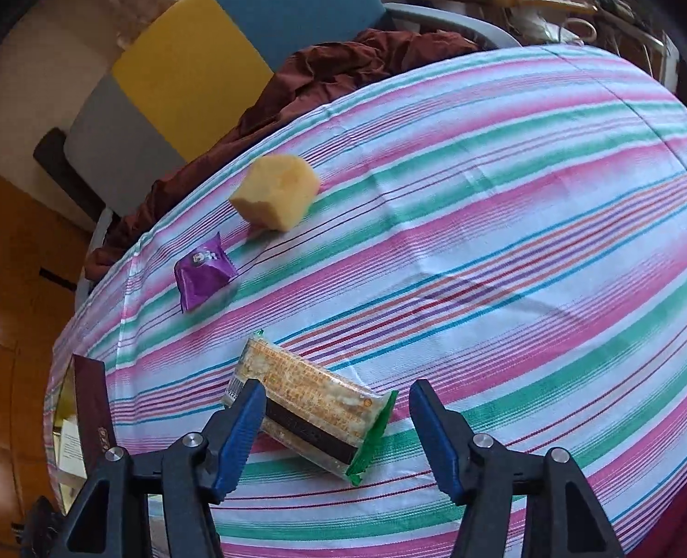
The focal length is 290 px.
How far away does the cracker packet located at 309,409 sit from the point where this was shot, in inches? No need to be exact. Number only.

5

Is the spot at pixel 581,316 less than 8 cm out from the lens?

No

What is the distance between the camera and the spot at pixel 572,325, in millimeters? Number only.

111

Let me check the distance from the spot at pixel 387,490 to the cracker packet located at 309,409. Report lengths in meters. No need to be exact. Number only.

0.06

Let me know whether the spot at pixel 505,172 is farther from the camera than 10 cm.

Yes

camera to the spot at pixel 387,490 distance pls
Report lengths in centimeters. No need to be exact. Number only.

12

